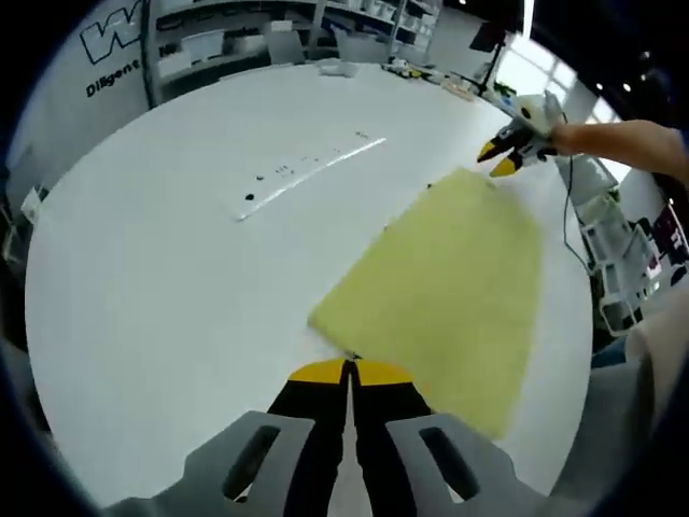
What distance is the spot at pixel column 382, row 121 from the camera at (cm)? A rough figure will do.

42 cm

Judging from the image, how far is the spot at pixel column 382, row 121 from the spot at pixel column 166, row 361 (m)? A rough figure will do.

0.52 m

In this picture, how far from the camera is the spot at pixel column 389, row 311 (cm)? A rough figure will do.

19 cm

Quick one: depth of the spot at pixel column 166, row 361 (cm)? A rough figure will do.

13 cm

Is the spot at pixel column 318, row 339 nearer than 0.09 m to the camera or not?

no

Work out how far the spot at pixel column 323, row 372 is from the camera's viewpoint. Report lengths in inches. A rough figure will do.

4 in

